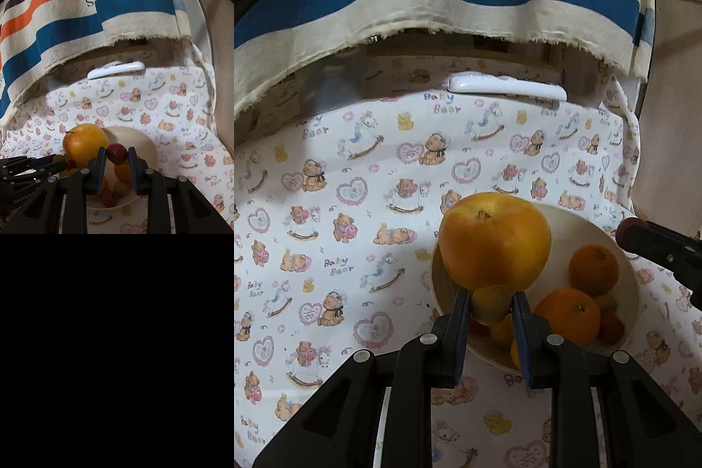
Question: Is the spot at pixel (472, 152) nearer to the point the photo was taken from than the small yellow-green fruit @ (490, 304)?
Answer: No.

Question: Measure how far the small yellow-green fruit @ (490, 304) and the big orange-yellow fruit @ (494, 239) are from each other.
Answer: Looks like 4.1 centimeters.

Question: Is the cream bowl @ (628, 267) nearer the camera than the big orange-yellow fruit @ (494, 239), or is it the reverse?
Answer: Looks like the big orange-yellow fruit.

